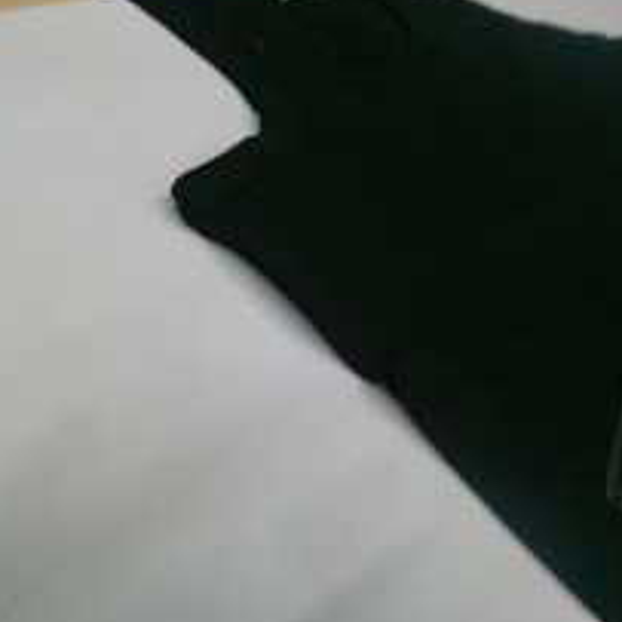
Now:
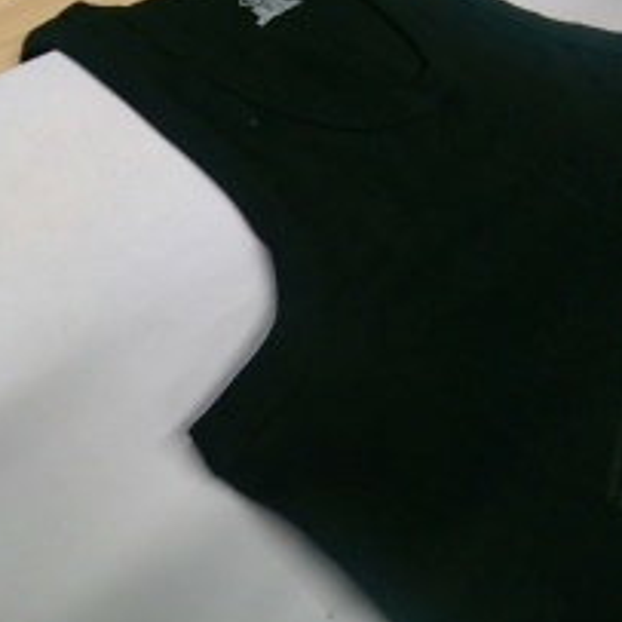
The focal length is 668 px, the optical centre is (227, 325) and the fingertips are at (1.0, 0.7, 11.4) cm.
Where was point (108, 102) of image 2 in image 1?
[152, 24]
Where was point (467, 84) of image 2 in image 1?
[442, 47]
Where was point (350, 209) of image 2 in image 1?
[331, 100]
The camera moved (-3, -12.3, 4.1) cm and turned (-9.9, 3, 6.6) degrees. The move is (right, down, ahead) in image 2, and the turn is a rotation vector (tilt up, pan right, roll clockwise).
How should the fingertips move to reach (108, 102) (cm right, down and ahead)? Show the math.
In image 1: (152, 24)
Lens distortion: small
With the camera's turn undone = (152, 24) rotated by (9.9, -3, -6.6) degrees = (62, -117)
Disparity in y = -117 − 102 = -219 px
Pixels from centre = -117 − 325 = -442 px
Depth = (focal length × move down − pixels from centre × move ahead) ÷ disparity = (668 × (-12.3) − (-442) × 4.1) ÷ (-219) = (-8216.4 − (-1812.2)) ÷ (-219) = -6404.2 ÷ (-219) = 29.2 cm
Right of the camera = (x − centre x) × depth ÷ focal length = (108 − 227) × 29.2 ÷ 668 = -5.2 cm
Down from the camera = (y − centre y) × depth ÷ focal length = (102 − 325) × 29.2 ÷ 668 = -9.7 cm
From the fingertips = (right, down, depth) − fingertips = (-5.2, -9.7, 29.2) − (1.0, 0.7, 11.4) = (-6.2, -10.4, 17.8) cm
If I closed now, would that point be between the fingertips? no
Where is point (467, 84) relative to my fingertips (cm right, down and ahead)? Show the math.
In image 1: (442, 47)
Lens distortion: small
With the camera's turn undone = (442, 47) rotated by (9.9, -3, -6.6) degrees = (380, -119)
Disparity in y = -119 − 84 = -203 px
Pixels from centre = -119 − 325 = -444 px
Depth = (focal length × move down − pixels from centre × move ahead) ÷ disparity = (668 × (-12.3) − (-444) × 4.1) ÷ (-203) = (-8216.4 − (-1820.4)) ÷ (-203) = -6396 ÷ (-203) = 31.5 cm
Right of the camera ≈ 11.4 cm
Down from the camera ≈ -11.5 cm
From the fingertips = (right, down, depth) − fingertips = (11.4, -11.5, 31.5) − (1.0, 0.7, 11.4) = (10.4, -12.2, 20.1) cm
If I closed now, would that point be between the fingertips? no
